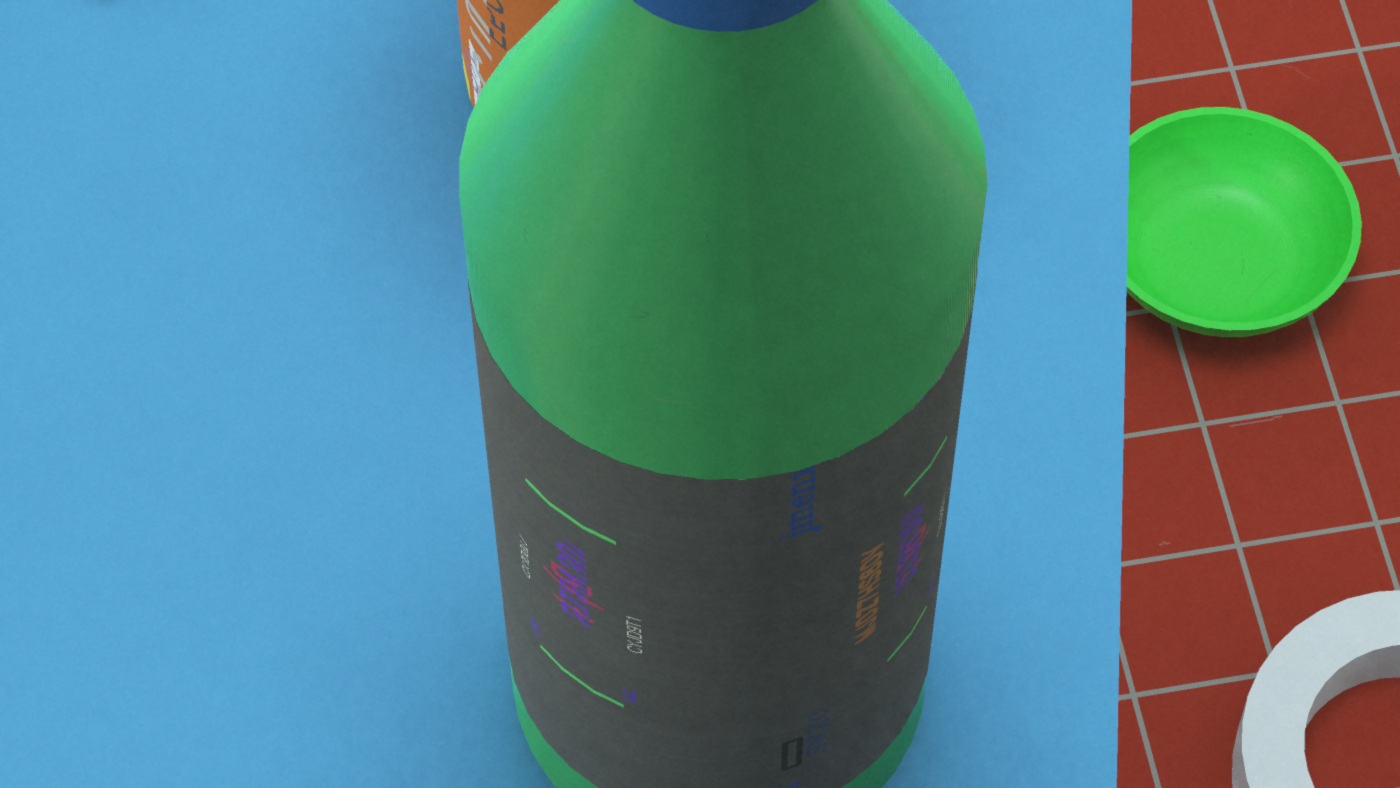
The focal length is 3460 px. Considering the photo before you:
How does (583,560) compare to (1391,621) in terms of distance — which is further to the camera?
(1391,621)

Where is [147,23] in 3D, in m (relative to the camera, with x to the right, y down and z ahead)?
(-0.102, -0.069, 0.641)

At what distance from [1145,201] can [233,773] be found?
0.70 metres

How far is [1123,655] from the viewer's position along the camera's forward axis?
44.66 inches

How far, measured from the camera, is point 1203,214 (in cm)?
121.8

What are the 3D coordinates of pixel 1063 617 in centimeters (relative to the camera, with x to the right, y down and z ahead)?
(6.1, 3.7, 57.8)

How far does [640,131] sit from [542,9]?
0.16 meters

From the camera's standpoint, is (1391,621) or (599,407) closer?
(599,407)

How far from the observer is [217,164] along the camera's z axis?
0.62 meters

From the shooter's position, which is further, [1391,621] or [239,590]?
[1391,621]

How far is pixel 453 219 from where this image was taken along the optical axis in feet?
2.03

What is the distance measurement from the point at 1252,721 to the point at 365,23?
1.775 ft

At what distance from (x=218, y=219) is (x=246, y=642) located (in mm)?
85

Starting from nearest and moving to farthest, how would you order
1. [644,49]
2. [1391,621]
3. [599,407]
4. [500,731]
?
[644,49], [599,407], [500,731], [1391,621]

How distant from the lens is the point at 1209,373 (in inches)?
46.84

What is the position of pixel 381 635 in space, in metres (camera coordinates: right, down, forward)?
(-0.053, 0.040, 0.576)

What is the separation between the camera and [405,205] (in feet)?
2.03

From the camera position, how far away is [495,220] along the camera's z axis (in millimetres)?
437

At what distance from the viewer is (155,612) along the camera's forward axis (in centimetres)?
57.8

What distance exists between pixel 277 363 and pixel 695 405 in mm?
185

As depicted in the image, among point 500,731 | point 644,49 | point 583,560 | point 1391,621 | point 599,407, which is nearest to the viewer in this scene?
point 644,49

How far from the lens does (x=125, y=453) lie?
59.4 cm

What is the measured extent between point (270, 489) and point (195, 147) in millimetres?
73
